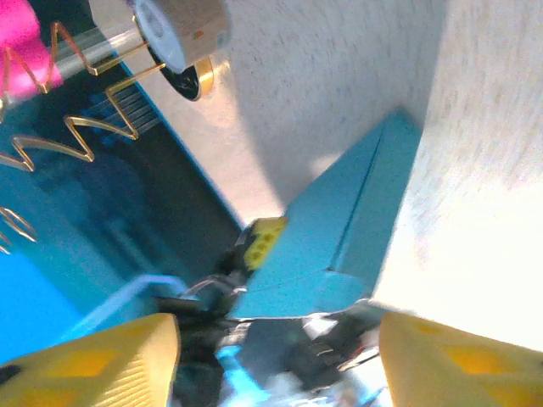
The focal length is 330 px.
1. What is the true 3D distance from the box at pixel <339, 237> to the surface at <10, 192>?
Just about 30.7 inches.
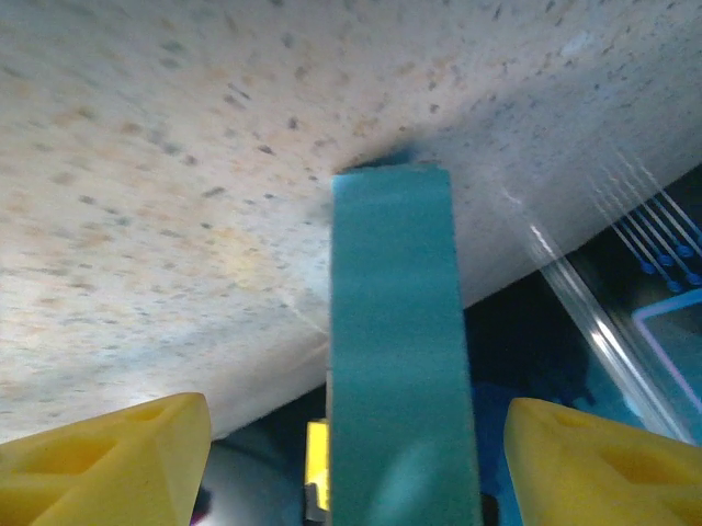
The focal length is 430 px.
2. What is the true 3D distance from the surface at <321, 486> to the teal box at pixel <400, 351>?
Just about 7.3 inches.
